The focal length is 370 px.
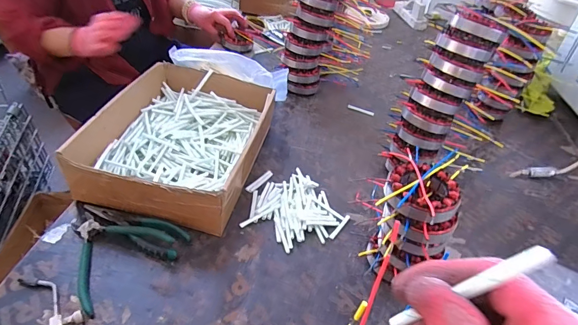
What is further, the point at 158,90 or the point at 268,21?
the point at 268,21

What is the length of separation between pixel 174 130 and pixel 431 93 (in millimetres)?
452

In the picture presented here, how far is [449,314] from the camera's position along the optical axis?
0.157 m

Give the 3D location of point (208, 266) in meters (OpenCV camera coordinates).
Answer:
(-0.109, 0.141, 0.503)

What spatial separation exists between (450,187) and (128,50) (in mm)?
893

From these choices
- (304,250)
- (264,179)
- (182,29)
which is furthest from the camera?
(182,29)

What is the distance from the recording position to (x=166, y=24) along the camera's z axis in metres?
1.087

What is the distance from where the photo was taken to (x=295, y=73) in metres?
0.852

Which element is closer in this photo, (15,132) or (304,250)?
(304,250)

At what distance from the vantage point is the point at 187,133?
67.8 cm

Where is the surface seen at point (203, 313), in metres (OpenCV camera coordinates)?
(-0.104, 0.184, 0.454)

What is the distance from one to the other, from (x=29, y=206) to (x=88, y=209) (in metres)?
0.485

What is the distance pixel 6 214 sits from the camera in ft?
2.975

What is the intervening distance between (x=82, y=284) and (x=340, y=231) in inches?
14.06

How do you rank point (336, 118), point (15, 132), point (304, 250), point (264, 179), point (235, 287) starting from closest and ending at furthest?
point (235, 287) → point (304, 250) → point (264, 179) → point (336, 118) → point (15, 132)

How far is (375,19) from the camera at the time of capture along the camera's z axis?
127.6 cm

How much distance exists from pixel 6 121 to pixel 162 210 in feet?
2.390

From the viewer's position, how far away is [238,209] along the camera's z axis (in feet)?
1.927

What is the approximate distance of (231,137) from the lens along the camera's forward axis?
703 millimetres

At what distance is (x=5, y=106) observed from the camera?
41.37 inches

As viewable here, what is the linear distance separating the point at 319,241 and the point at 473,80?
1.168 feet

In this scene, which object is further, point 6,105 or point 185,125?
point 6,105

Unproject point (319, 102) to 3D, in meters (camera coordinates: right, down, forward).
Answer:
(0.072, -0.141, 0.875)
